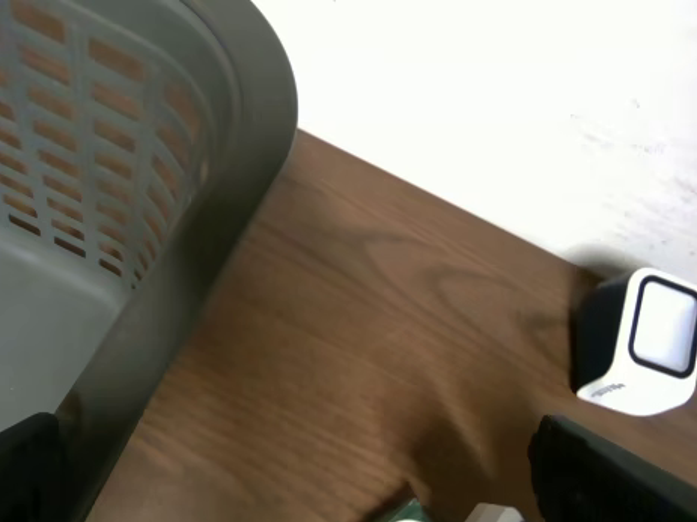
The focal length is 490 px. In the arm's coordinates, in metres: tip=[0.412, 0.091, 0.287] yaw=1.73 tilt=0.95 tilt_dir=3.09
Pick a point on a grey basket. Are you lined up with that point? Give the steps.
Grey basket: pixel (27, 127)
Going straight down, the gripper lands at: (171, 494)
Gap right in the image ≈ -0.106 m
Gap up in the image ≈ 0.168 m
Image right, in the arm's axes = (cos(yaw), sin(yaw)) = (cos(1.73), sin(1.73)) = (-0.159, 0.987)
Image up, in the arm's axes = (-sin(yaw), cos(yaw)) = (-0.987, -0.159)
Move = gap right · image right + gap up · image up = -0.106 · (-0.159, 0.987) + 0.168 · (-0.987, -0.159) = (-0.149, -0.131) m
Goal = tip + move = (0.412, 0.091) + (-0.149, -0.131) = (0.263, -0.040) m
Distance to move = √((-0.149)² + (-0.131)²) = 0.198 m
Lined up (within 0.02 m)? 0.198 ≥ 0.02, so no
